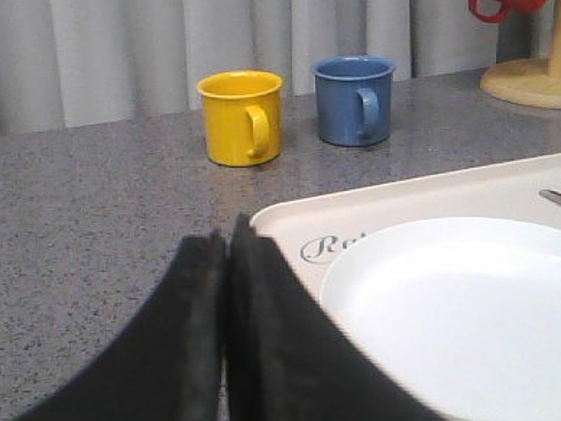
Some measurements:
Prompt: which one closer to camera, point (26, 392) or point (58, 162)?
Response: point (26, 392)

Prompt: which one closer to camera, point (347, 60) or point (221, 200)?
Response: point (221, 200)

Prompt: which one closer to camera, point (291, 161) or point (77, 222)?
Response: point (77, 222)

Prompt: Depth reading at point (394, 136)? In cm, please.
Response: 68.4

